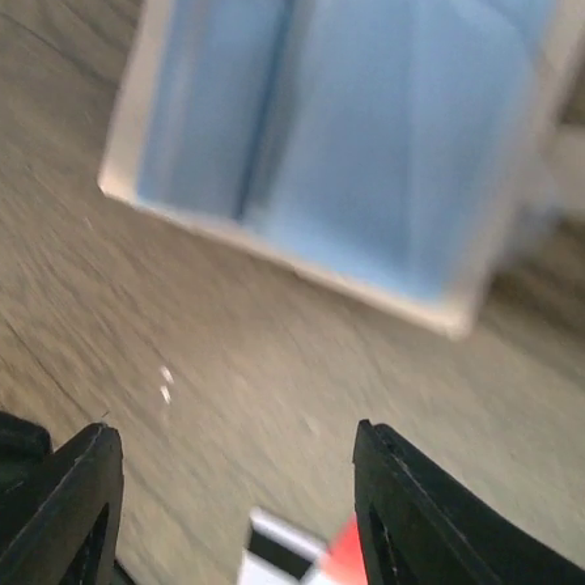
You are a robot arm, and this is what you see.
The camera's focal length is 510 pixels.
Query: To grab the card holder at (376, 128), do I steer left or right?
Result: Going by the photo, right.
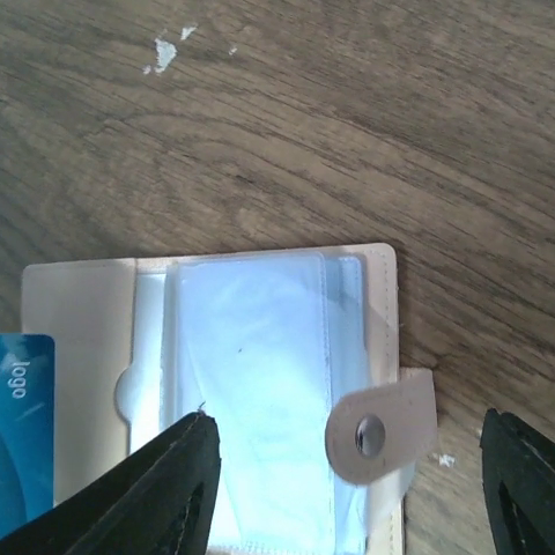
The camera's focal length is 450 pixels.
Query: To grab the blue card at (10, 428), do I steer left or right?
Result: Going by the photo, left.
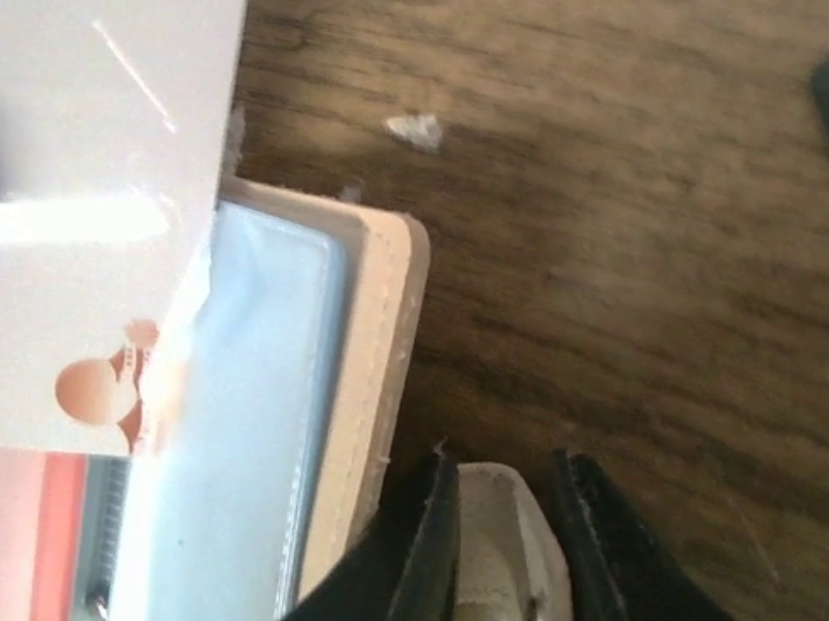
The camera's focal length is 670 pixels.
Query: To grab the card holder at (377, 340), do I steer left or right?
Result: Going by the photo, left.
